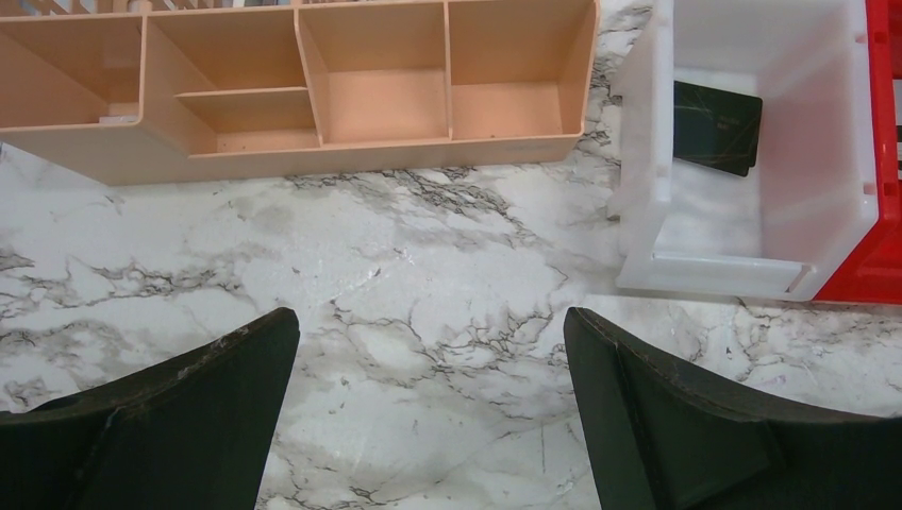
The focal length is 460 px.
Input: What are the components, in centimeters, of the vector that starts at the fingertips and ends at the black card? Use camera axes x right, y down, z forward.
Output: (19.2, -12.3, 17.5)
